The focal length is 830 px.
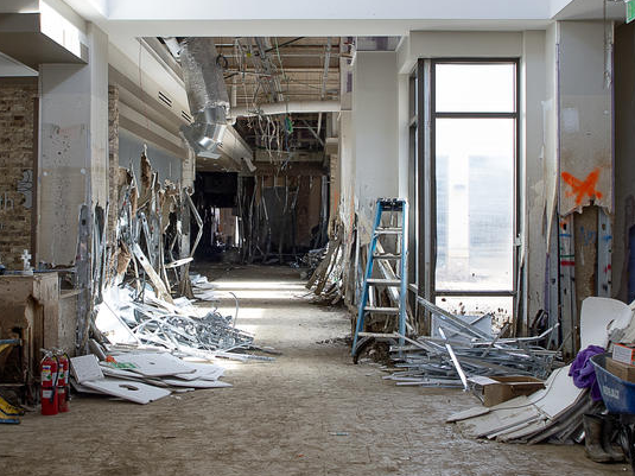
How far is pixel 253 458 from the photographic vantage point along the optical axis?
5.25m

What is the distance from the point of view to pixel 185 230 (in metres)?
19.1

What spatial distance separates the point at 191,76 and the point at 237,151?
956 centimetres

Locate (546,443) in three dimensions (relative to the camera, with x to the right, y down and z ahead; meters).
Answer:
(1.60, 1.44, 5.86)

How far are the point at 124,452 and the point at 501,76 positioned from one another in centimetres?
616

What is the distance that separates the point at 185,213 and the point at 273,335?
764 cm

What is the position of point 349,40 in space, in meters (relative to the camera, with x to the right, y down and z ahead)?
(0.45, -2.82, 12.08)

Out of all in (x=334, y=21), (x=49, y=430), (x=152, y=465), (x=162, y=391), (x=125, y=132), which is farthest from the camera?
(x=125, y=132)

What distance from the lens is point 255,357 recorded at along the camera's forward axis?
931 cm

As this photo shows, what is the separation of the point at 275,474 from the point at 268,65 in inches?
344

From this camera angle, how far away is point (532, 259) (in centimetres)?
900

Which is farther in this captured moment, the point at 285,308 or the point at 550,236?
the point at 285,308

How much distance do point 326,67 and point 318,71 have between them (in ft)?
4.69

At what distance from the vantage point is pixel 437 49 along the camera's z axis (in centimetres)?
933

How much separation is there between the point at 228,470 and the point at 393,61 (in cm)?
860

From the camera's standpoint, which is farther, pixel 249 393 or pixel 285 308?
pixel 285 308

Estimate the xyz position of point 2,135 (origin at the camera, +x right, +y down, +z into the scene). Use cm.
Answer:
(-406, -132, 1054)

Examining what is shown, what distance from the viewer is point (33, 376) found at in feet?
22.5

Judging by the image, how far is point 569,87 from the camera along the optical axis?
8.68 meters

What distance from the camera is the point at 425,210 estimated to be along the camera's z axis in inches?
370

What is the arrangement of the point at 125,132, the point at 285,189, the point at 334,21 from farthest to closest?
1. the point at 285,189
2. the point at 125,132
3. the point at 334,21

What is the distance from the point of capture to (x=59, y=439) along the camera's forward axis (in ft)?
18.7

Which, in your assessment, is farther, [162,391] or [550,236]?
[550,236]
